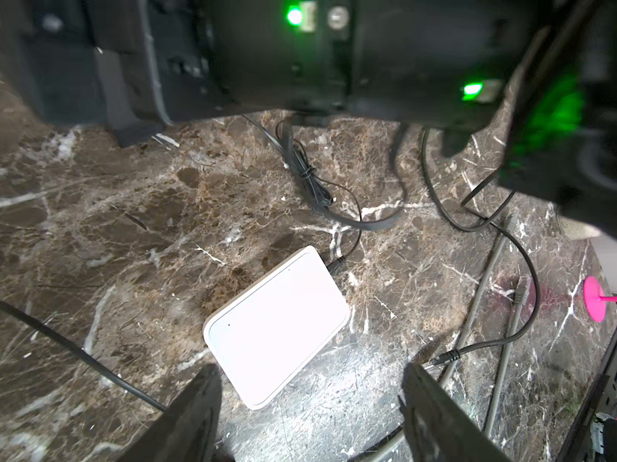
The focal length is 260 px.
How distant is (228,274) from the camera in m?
0.21

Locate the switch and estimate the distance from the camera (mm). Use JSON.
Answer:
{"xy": [276, 327], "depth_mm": 199}

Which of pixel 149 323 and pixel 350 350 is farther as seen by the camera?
pixel 350 350

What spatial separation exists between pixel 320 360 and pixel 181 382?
0.11 metres

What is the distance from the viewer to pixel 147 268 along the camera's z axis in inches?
7.38

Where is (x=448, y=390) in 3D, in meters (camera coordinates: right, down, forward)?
(0.154, 0.165, 0.283)

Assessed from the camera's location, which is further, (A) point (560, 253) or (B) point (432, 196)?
(A) point (560, 253)

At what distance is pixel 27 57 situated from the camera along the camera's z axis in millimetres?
71

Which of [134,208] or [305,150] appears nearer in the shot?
[134,208]

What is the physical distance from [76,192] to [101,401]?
0.422ft

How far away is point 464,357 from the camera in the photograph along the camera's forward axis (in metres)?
0.30

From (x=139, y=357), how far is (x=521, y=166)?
0.746ft

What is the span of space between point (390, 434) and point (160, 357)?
215 millimetres

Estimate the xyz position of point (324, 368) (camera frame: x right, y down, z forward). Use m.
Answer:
(0.015, 0.114, 0.230)

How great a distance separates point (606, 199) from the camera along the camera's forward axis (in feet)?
0.22

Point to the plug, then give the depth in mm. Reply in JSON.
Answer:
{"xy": [335, 266], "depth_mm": 243}

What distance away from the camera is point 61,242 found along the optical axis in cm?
17.0

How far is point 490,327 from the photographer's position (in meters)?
0.33

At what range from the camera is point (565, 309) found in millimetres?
411
